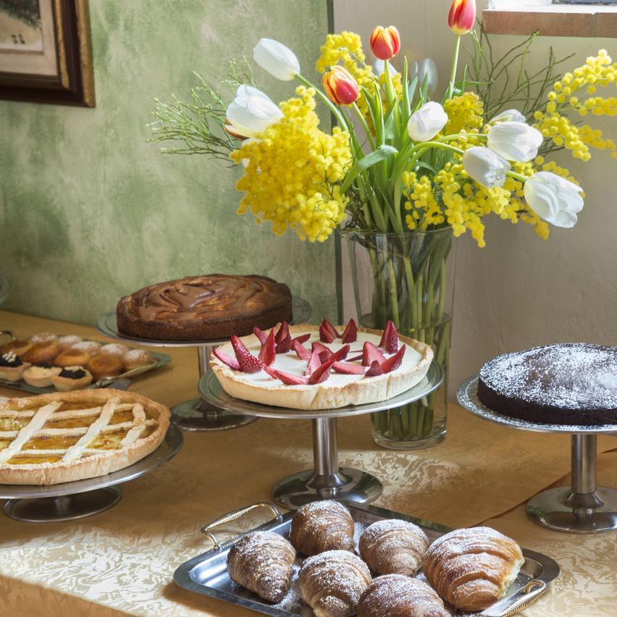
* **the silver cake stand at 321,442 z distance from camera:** 7.2 feet
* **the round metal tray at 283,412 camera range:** 6.6 feet
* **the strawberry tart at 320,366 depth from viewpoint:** 6.9 feet
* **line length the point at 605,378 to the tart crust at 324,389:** 1.2 feet
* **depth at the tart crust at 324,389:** 6.6 feet
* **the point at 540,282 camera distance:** 8.0 feet
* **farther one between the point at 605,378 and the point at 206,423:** The point at 206,423
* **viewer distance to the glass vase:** 7.4 feet
